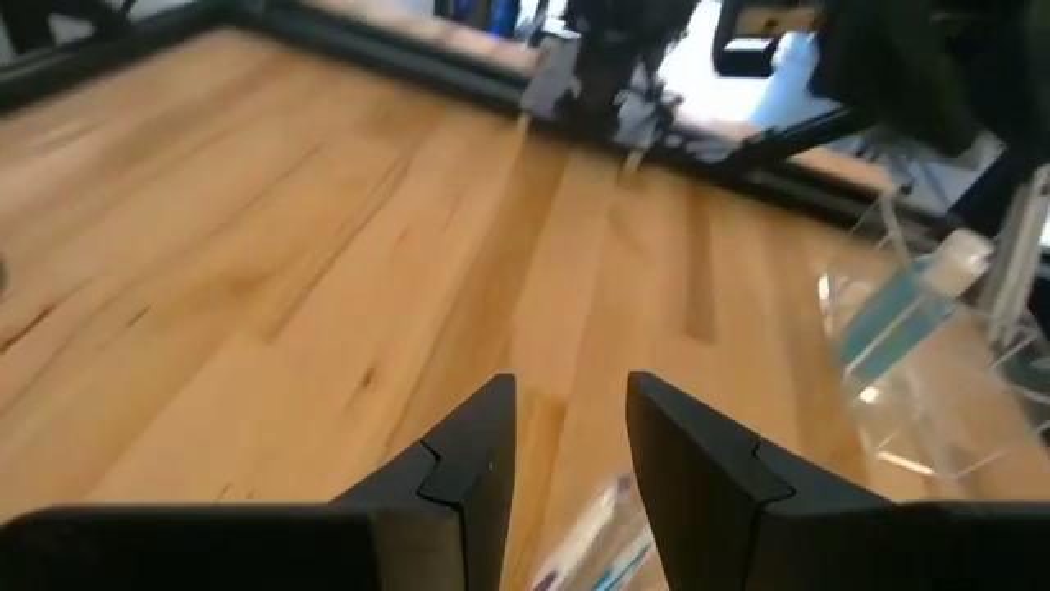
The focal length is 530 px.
Between the white cap at pixel 957,268 and the small teal bottle at pixel 913,301, the tinier object in reality is the white cap.
In the camera's frame, moving the small teal bottle at pixel 913,301 to where the white cap at pixel 957,268 is takes 1.9 cm right, 1.9 cm up and 0.9 cm back.
